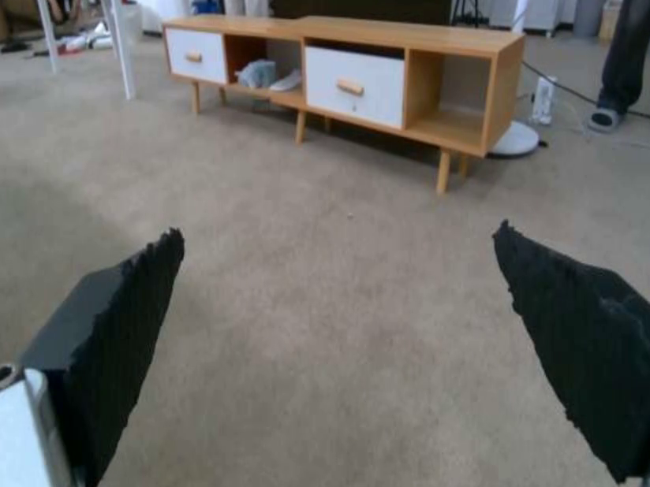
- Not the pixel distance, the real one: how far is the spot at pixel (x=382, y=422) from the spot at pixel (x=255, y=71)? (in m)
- 1.51 m
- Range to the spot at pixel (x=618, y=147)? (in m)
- 1.71 m
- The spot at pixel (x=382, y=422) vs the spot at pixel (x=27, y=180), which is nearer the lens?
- the spot at pixel (x=382, y=422)
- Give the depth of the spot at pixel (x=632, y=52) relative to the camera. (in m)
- 1.71 m
